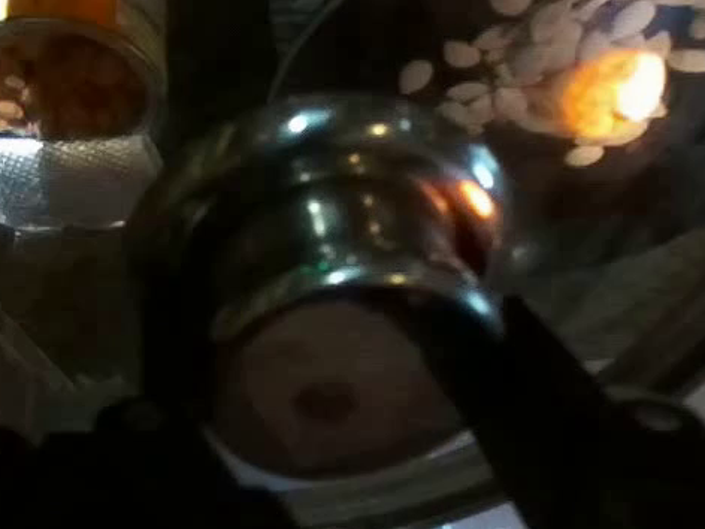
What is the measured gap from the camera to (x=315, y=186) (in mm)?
157

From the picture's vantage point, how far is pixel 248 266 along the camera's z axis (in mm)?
150

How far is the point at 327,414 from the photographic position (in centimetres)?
15.9

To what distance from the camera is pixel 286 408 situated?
0.511 feet

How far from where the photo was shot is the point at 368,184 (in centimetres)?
15.8

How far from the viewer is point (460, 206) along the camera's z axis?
0.17 m
